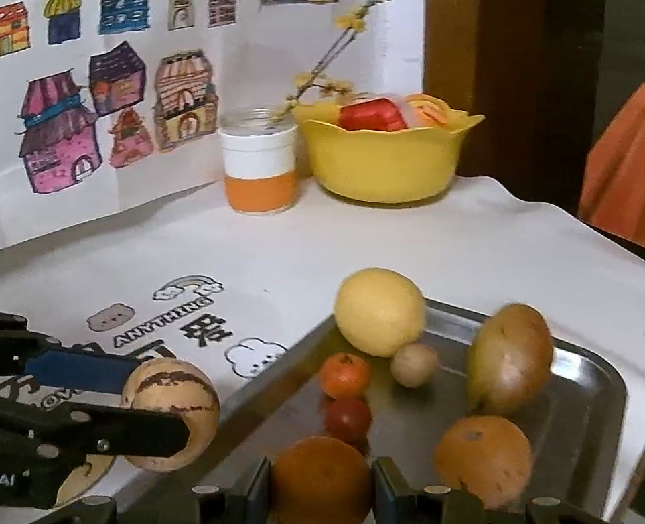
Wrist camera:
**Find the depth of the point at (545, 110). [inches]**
29.4

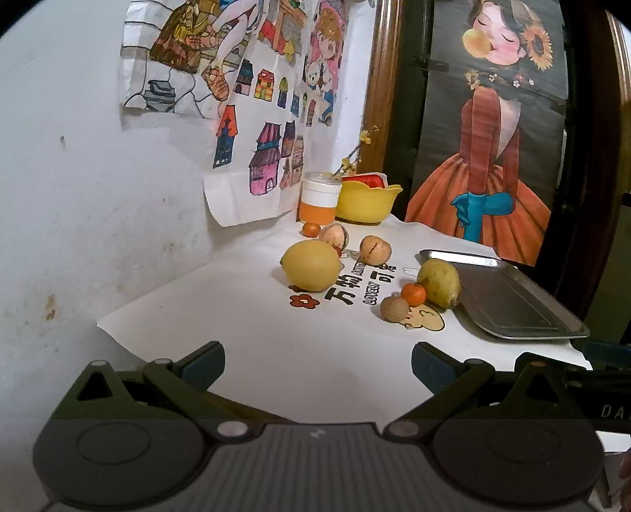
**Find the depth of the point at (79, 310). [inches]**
6.9

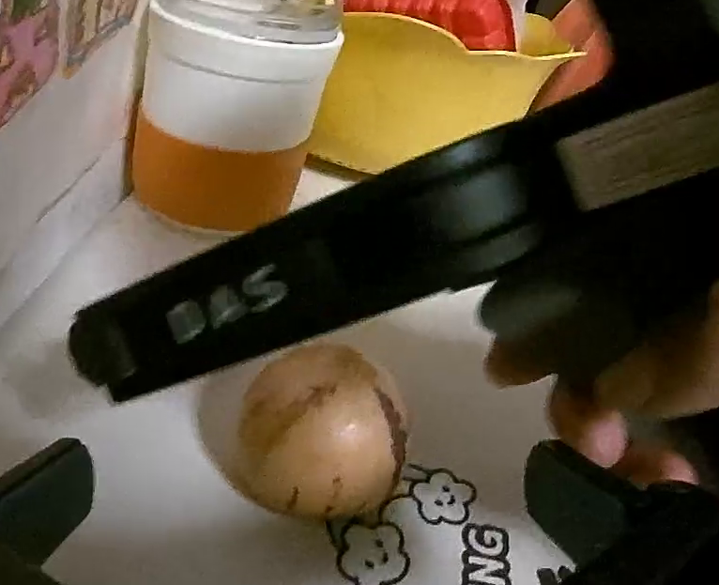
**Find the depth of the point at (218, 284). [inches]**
4.8

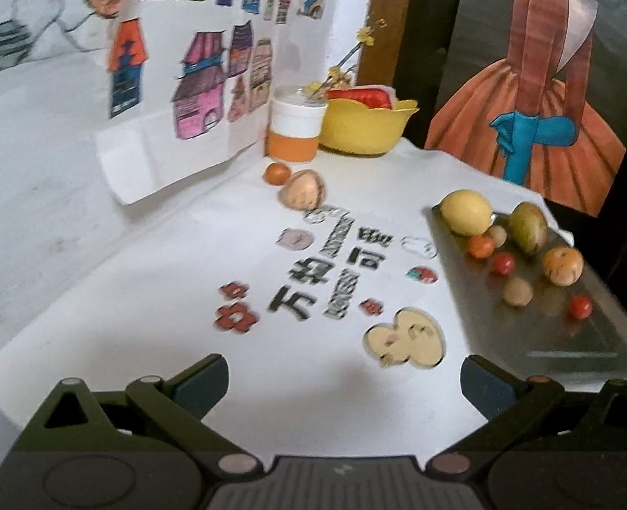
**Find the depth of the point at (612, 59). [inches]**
24.7

